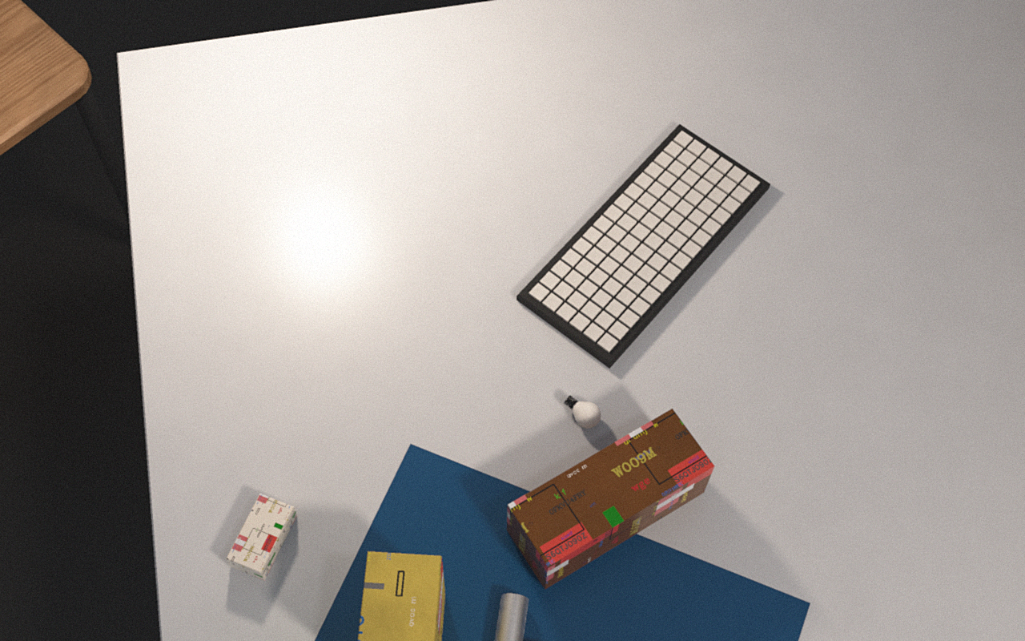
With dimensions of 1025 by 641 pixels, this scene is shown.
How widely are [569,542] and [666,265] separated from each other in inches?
14.39

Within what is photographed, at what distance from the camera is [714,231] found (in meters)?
1.52

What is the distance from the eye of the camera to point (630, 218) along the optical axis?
5.018 feet

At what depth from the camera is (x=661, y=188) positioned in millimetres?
1549

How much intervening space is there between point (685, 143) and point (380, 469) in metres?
0.52

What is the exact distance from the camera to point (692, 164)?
1568 mm

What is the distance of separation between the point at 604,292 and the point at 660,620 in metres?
0.36

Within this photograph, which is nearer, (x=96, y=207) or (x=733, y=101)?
(x=733, y=101)

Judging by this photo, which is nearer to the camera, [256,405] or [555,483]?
[555,483]

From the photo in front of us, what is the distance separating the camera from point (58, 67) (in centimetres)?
188.9

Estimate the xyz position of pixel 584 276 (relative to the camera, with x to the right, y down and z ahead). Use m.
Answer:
(0.079, -0.049, 1.498)

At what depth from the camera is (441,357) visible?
1.46 metres

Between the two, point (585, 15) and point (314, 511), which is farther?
point (585, 15)

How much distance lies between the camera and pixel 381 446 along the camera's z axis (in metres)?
1.42

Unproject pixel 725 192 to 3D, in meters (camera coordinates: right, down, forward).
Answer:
(0.243, -0.146, 1.551)

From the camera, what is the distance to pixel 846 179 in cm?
157.9

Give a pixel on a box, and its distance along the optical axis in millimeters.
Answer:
[262,537], 1340 millimeters

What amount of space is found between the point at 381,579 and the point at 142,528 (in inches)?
37.59
